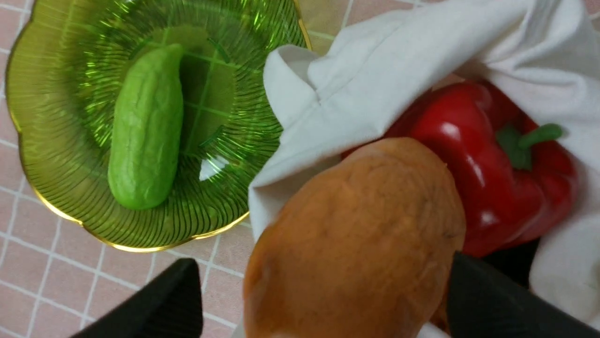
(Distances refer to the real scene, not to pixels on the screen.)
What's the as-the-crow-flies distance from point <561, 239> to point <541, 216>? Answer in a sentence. The real-world distance between point <561, 239> and point <541, 216> is approximately 28mm.
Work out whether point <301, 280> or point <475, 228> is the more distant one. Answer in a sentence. Between point <301, 280> and point <475, 228>, the more distant from the lens is point <475, 228>.
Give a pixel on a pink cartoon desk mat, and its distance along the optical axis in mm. This photo doesn't show any pink cartoon desk mat.
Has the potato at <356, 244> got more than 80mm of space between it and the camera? Yes.
